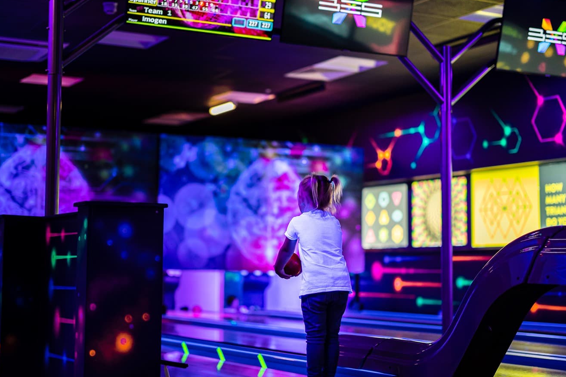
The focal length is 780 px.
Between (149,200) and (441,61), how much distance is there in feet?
17.9

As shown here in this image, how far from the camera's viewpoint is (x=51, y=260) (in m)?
4.32

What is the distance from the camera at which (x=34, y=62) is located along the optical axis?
917 centimetres

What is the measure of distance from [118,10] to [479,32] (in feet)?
11.0

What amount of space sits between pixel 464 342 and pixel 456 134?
641 centimetres

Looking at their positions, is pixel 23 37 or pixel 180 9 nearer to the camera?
pixel 180 9

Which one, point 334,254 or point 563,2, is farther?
point 563,2

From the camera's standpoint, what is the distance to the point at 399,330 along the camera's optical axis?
8.44 m

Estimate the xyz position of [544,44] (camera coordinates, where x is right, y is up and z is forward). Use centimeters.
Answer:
(208, 114, 620)

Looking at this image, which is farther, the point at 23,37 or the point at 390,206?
the point at 390,206

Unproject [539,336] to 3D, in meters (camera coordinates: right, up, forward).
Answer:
(2.41, -1.40, 7.30)

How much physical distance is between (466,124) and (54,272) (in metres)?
6.93

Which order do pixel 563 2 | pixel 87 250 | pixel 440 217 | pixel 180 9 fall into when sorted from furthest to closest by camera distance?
pixel 440 217 → pixel 563 2 → pixel 180 9 → pixel 87 250

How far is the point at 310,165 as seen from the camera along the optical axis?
38.5ft

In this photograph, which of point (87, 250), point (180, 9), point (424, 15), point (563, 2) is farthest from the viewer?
point (424, 15)

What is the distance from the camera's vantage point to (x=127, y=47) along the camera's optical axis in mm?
8525

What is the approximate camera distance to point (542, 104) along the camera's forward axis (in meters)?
8.94

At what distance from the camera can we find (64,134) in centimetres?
1041

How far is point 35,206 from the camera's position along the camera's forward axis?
10.1 m

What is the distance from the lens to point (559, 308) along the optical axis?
8.64 m

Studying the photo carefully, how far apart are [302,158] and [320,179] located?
25.5 feet

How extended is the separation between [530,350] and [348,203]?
5.71m

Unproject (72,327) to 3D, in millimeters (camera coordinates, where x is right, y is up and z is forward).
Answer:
(-1056, -698, 3905)
